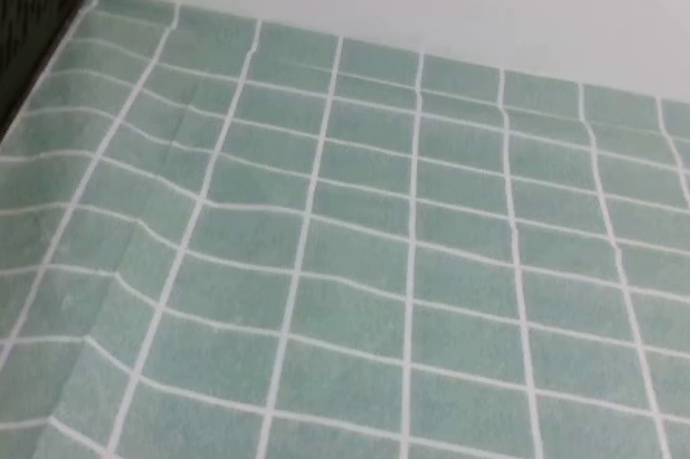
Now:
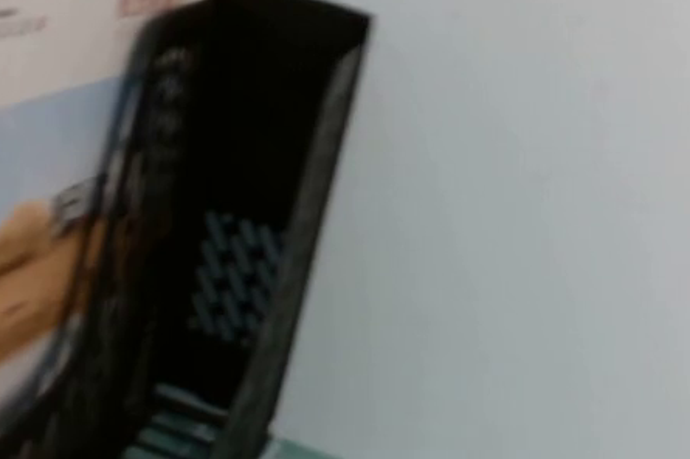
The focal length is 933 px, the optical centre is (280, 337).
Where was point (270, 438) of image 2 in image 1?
out of view
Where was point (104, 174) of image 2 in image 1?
out of view
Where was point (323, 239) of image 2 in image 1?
out of view
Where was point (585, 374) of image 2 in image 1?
out of view
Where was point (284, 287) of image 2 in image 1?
out of view
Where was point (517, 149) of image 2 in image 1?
out of view
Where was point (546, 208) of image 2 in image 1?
out of view
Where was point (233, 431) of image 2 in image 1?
out of view
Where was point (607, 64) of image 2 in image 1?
out of view
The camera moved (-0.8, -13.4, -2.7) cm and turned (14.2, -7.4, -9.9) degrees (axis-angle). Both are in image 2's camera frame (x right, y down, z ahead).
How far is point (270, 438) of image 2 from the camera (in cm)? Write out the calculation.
In image 1: out of view, so can't triangulate
Estimated depth ≈ 60.6 cm
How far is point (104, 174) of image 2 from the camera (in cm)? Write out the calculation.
In image 1: out of view, so can't triangulate
Estimated depth ≈ 44.0 cm
